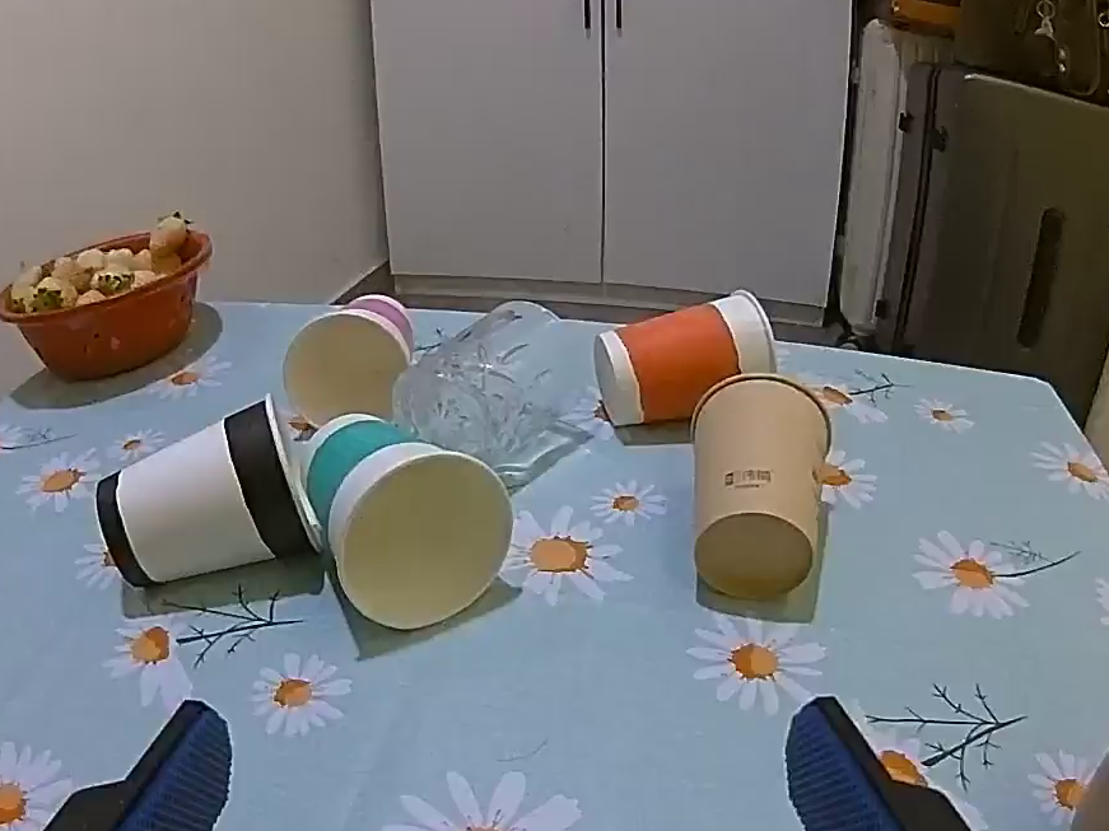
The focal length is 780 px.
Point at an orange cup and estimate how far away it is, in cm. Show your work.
Position in the image: (684, 354)
Edge pixels: (598, 390), (772, 338)
Size in pixels = √((772 - 598)² + (390 - 338)²) = 182 px
Physical size ≈ 10.3 cm
Distance = focal length · physical size / size in pixels = 780 · 10.3 / 182 = 44.1 cm
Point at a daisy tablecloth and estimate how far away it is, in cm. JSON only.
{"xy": [577, 743], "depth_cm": 27.1}
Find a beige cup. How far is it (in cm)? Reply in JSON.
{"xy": [753, 489], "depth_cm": 30.5}
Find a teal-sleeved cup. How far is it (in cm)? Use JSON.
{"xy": [405, 519], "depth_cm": 29.7}
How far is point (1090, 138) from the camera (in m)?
0.798
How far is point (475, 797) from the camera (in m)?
0.253
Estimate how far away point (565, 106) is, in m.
1.483
